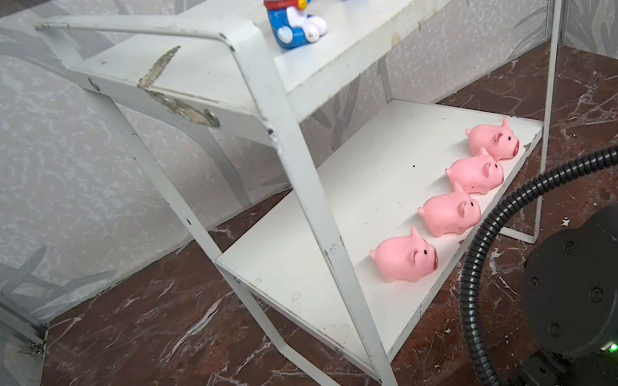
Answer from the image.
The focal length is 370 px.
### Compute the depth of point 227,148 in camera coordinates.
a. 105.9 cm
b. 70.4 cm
b

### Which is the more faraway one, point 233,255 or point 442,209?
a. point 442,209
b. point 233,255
b

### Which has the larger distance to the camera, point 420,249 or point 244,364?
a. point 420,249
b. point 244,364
b

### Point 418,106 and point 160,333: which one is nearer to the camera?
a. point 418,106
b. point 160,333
a

